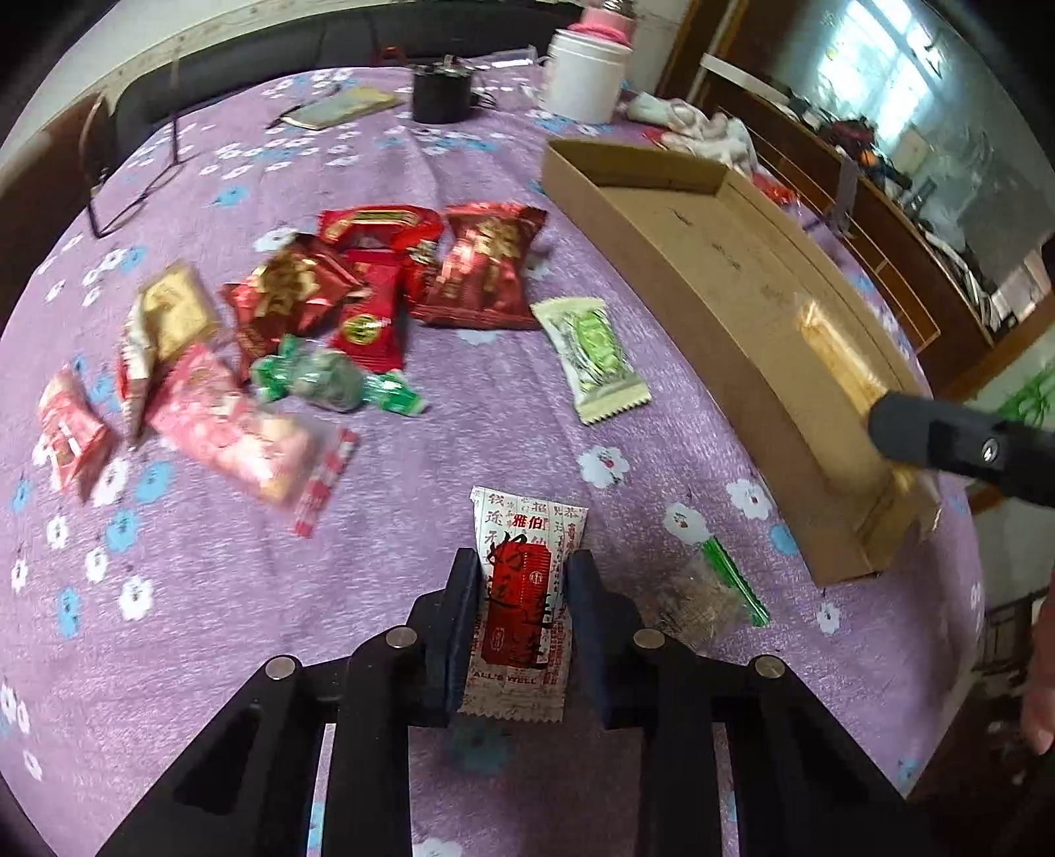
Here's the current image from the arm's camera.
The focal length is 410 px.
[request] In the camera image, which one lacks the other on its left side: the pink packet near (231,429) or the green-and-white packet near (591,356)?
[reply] the pink packet
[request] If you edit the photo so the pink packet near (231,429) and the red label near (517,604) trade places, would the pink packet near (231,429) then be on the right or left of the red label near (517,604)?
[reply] right
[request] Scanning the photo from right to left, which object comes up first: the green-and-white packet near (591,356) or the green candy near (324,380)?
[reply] the green-and-white packet
